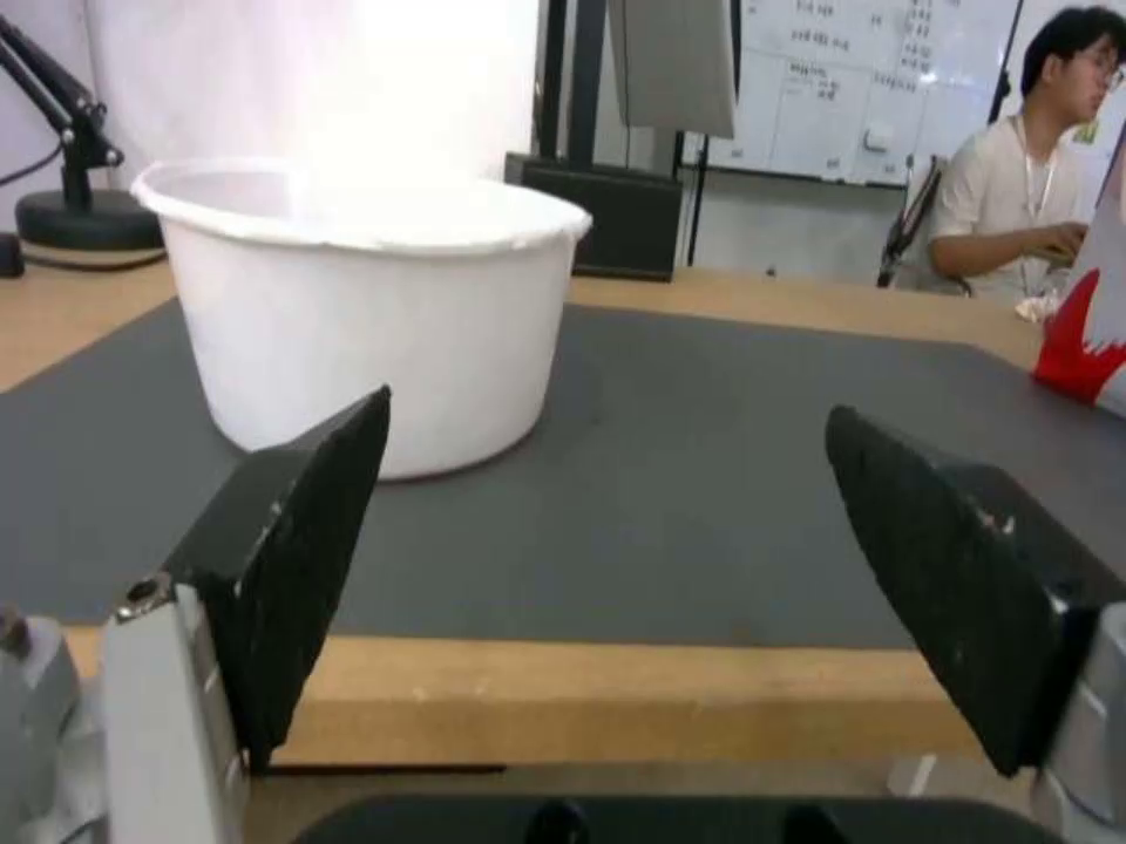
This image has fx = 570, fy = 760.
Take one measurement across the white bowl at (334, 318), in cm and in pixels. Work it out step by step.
Actual span ≈ 18.3 cm
Edge pixels: (182, 306), (556, 337)
Apparent span = sqrt((556 - 182)^2 + (337 - 306)^2) = 375 px
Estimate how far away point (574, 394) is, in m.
0.400
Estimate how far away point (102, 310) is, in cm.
42.5
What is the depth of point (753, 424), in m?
0.391
